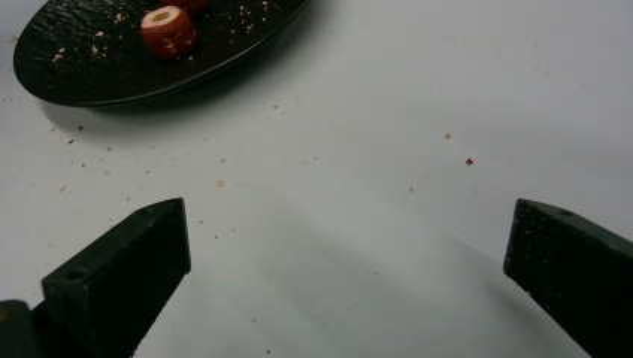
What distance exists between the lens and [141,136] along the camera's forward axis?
0.175 m

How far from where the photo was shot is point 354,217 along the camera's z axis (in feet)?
0.417

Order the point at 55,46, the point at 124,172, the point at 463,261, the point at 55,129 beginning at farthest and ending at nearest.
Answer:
the point at 55,46 > the point at 55,129 > the point at 124,172 > the point at 463,261

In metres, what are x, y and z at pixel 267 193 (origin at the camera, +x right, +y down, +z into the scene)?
(-0.020, 0.006, 0.141)

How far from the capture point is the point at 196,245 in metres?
0.133

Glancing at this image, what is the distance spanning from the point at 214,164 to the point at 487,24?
162mm

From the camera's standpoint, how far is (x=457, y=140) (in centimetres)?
13.7

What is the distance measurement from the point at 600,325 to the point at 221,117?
0.163m

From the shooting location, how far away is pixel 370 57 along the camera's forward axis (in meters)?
0.176

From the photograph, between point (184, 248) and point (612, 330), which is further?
point (184, 248)

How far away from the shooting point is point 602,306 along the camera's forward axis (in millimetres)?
62

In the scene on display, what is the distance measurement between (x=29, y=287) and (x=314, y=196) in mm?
127

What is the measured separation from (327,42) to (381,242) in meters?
0.127

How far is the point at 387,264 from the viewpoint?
0.376ft

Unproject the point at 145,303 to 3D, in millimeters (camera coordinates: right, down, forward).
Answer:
(-37, 27, 70)

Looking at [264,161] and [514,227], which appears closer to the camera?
[514,227]

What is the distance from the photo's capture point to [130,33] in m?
0.221

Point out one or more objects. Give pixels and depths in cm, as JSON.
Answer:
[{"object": "round black plate", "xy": [67, 67], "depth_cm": 19.9}]
